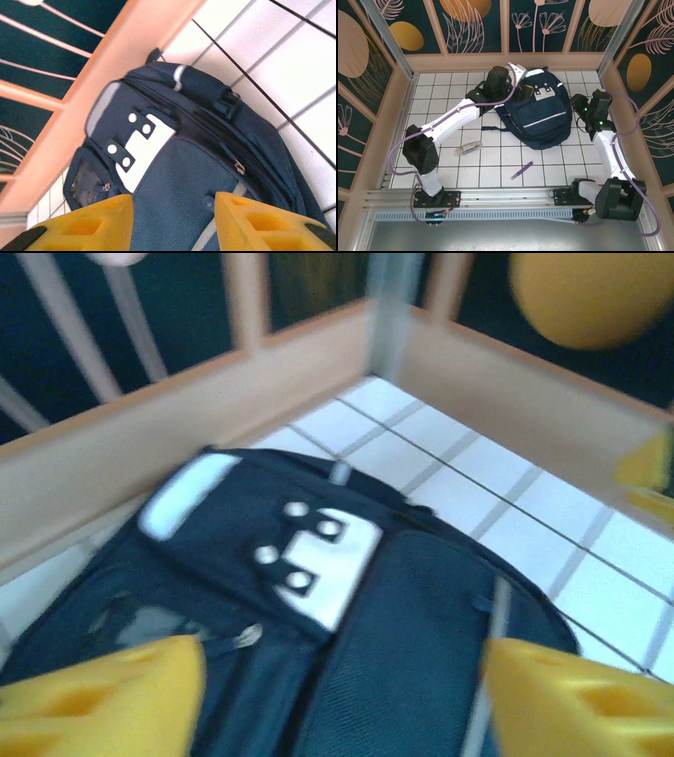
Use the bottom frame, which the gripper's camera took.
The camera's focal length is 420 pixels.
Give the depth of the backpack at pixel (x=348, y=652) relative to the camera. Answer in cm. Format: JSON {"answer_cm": 30.3}
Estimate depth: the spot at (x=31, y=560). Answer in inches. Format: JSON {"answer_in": 16.8}
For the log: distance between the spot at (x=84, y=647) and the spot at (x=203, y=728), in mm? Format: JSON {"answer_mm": 109}
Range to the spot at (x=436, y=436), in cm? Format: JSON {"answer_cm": 60.2}
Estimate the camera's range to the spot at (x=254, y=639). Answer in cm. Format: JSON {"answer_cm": 30.3}
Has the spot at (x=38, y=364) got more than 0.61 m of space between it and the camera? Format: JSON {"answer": false}
